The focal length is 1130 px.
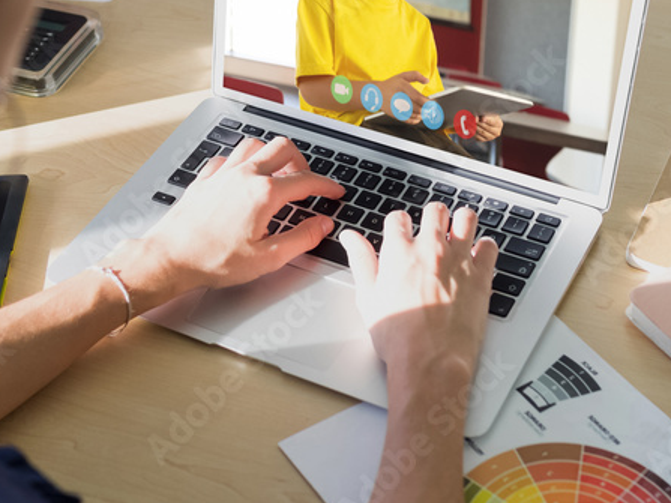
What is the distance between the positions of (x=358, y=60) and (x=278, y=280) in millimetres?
223

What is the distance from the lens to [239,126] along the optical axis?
1.10 meters

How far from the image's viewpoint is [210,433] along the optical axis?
862 millimetres

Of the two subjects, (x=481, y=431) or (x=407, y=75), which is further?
(x=407, y=75)

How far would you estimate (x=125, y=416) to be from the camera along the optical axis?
0.87 m

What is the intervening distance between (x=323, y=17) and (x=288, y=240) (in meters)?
0.22

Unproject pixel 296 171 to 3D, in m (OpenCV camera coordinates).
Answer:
(-0.04, -0.07, 1.02)

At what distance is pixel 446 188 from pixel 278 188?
15 centimetres

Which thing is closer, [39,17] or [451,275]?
[451,275]

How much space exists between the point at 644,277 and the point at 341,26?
346mm

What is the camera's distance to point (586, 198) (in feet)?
3.29

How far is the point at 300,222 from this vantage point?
983 millimetres

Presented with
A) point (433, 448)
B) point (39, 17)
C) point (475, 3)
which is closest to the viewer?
point (433, 448)

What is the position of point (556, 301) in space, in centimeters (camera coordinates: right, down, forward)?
(18, 4, 93)

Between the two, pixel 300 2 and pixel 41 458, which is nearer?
pixel 41 458

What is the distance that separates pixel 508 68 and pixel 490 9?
0.05 metres

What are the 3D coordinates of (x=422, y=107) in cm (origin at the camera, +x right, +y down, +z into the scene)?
(8, -13, 102)

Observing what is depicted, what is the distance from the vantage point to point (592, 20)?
943 millimetres

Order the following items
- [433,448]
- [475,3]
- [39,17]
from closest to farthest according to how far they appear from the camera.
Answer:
1. [433,448]
2. [475,3]
3. [39,17]

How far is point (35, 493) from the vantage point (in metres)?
0.66

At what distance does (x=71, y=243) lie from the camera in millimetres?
1011

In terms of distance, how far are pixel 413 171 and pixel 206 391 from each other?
287 mm

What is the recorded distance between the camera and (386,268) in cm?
92
